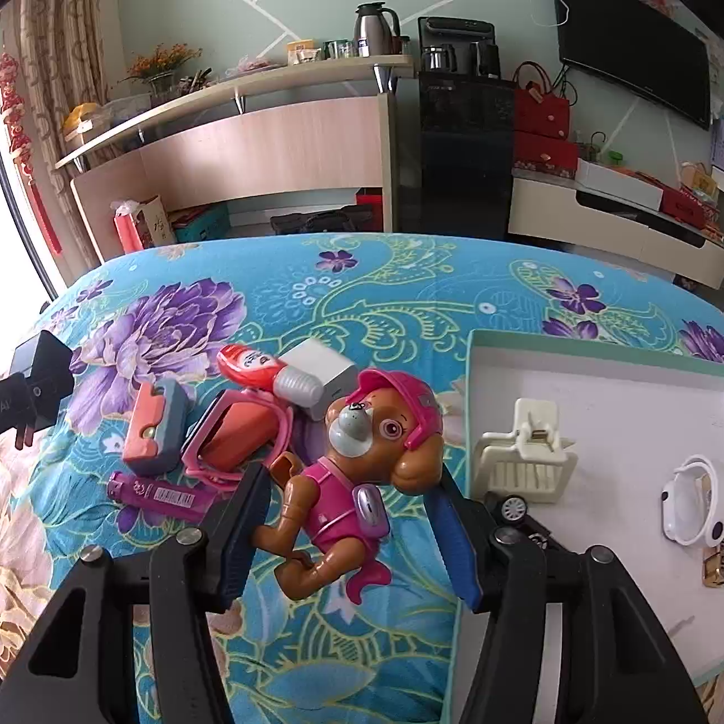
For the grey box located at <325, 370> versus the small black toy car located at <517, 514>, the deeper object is the grey box.
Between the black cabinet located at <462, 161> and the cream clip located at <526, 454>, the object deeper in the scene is the black cabinet.
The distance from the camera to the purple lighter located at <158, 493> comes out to 0.168 m.
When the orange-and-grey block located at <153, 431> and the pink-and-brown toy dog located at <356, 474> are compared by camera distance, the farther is the orange-and-grey block.
